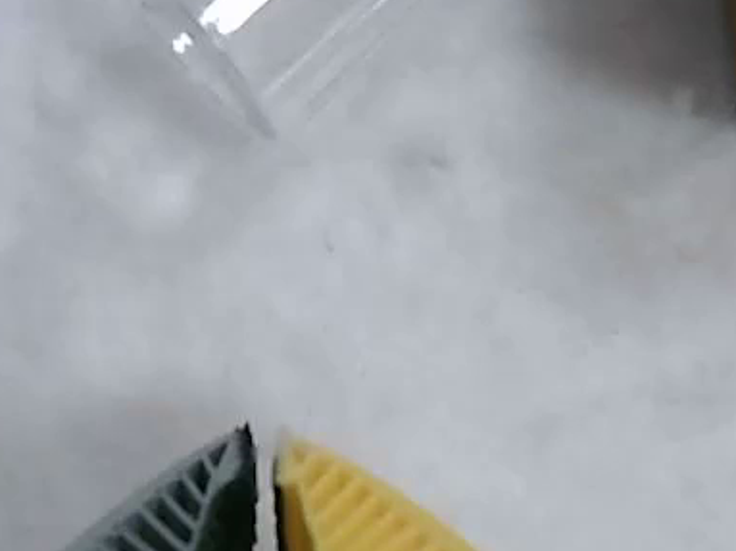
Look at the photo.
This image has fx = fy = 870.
(1) Determine the distance from the spot at pixel (564, 68) to the spot at pixel (498, 475). Report lengths in m. Answer in JSON.
Solution: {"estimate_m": 0.076}
(2) Determine the distance from the spot at pixel (306, 275) to the spot at pixel (341, 137). Report lengths in m. Answer in JSON.
Solution: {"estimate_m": 0.028}
(3) Determine the distance from the spot at pixel (120, 102) to the spot at pixel (20, 64). Report lengths in m. Answer in JSON.
Solution: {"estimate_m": 0.024}
(4) Let me know the depth of the spot at pixel (306, 275). Report lengths in m. Answer in JSON.
Solution: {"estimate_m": 0.163}
(5) Where along the depth axis is the spot at pixel (564, 68), counting from the camera (m)? Answer in JSON.
Solution: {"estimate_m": 0.166}
(6) how far away is the spot at pixel (120, 102) from the camera in this shot
Report lengths in m. Answer in JSON.
Solution: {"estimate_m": 0.172}
